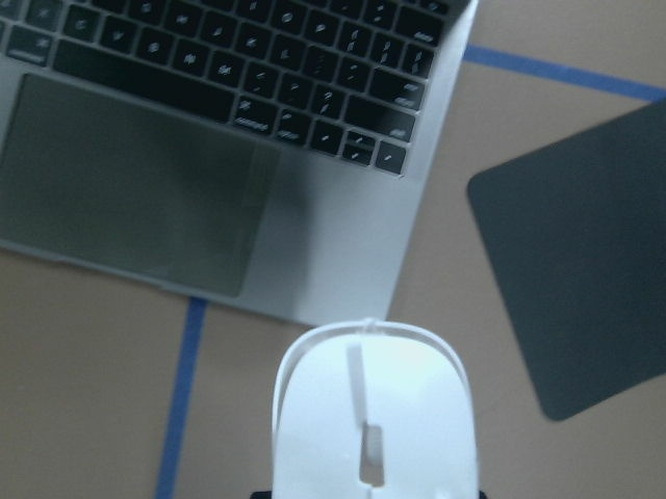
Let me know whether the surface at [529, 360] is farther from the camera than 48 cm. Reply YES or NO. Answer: NO.
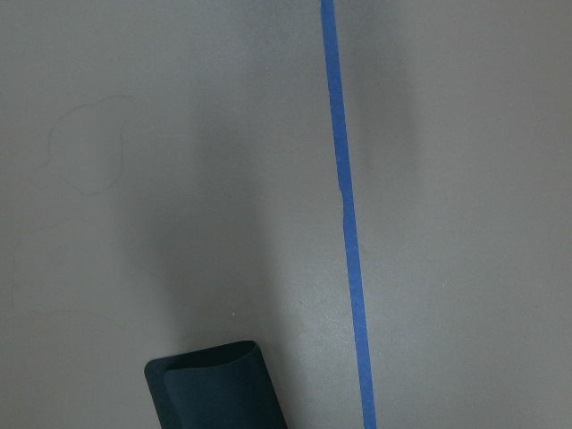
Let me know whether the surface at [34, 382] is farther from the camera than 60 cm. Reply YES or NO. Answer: NO.
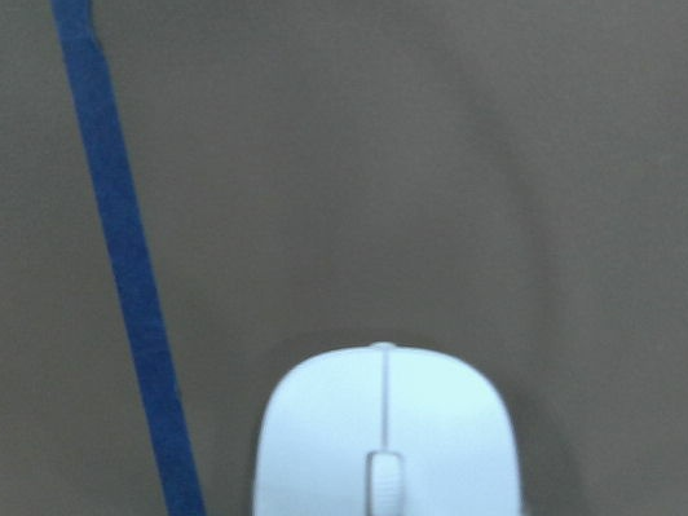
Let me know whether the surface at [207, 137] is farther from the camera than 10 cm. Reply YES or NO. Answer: YES.
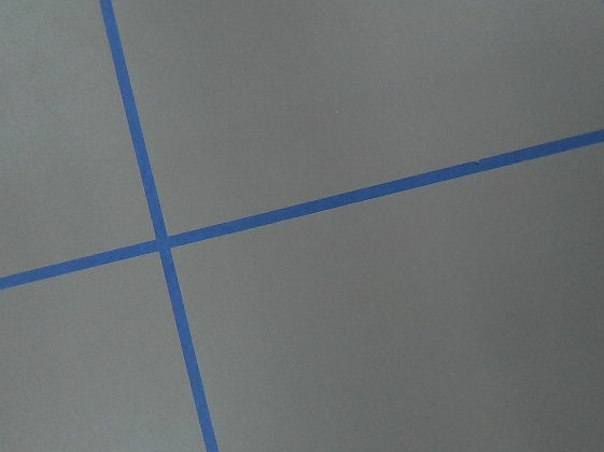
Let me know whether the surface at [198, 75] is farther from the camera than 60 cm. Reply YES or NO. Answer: NO.
